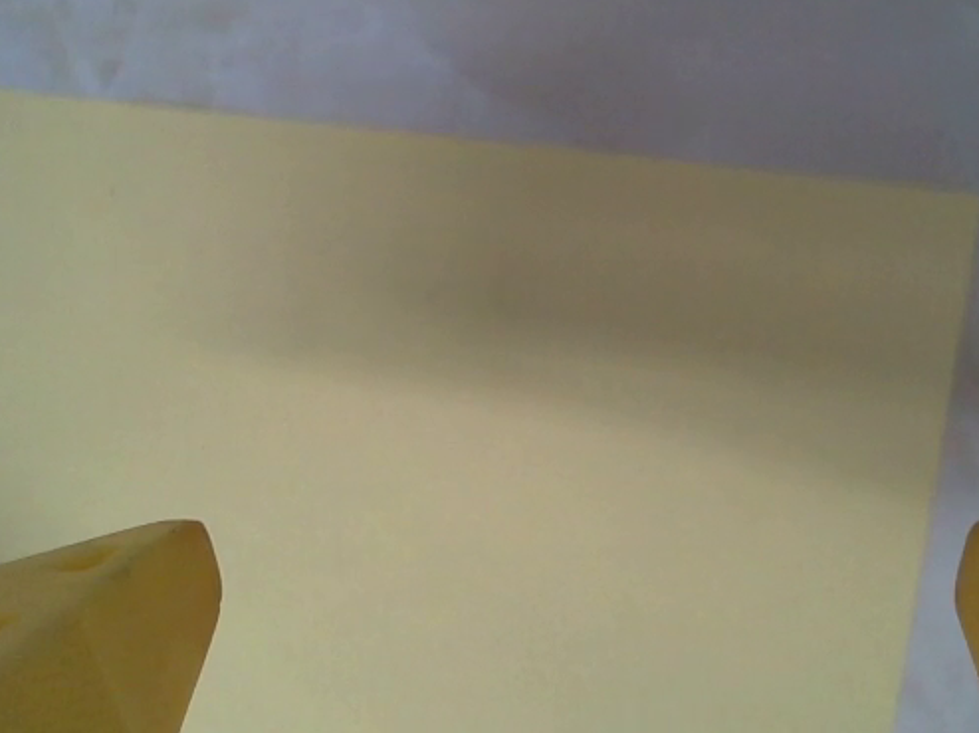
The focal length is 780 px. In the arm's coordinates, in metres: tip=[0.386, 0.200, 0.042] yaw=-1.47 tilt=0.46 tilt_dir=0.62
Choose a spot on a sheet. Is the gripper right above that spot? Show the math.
Sheet: pixel (466, 418)
Where the gripper would land: (636, 480)
Gap right in the picture ≈ -0.028 m
Gap up in the picture ≈ 0.009 m
Picture right, in the arm's axes = (cos(yaw), sin(yaw)) = (cos(-1.47), sin(-1.47)) = (0.101, -0.995)
Picture up, in the arm's axes = (-sin(yaw), cos(yaw)) = (0.995, 0.101)
Move = gap right * picture right + gap up * picture up = -0.028 * (0.101, -0.995) + 0.009 * (0.995, 0.101) = (0.006, 0.029) m
New position = tip + move = (0.386, 0.200) + (0.006, 0.029) = (0.392, 0.229) m
Distance to move = sqrt(0.006^2 + 0.029^2) = 0.030 m
Lined up (within 0.02 m)? 0.030 >= 0.02, so no
